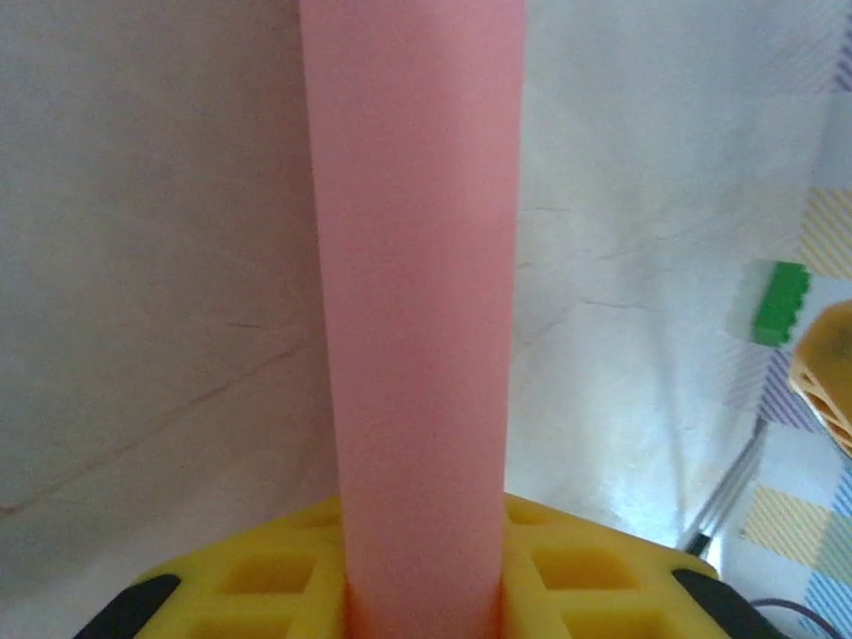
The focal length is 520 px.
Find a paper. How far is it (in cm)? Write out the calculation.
Location: (414, 306)
Endpoints: (325, 319), (510, 319)
Span in the image = 510 − 325 = 185 px
True span ≈ 1.9 cm
Depth = focal length × true span / span in the image = 520 × 1.9 / 185 = 5.3 cm
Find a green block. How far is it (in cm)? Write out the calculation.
Location: (779, 304)
Endpoints: (765, 345), (797, 263)
Span in the image = √((797 − 765)² + (345 − 263)²) = 88 px
True span ≈ 7.1 cm
Depth = focal length × true span / span in the image = 520 × 7.1 / 88 = 42.0 cm
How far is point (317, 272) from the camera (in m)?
0.107
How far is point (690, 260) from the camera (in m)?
0.271
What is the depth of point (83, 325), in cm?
7.9
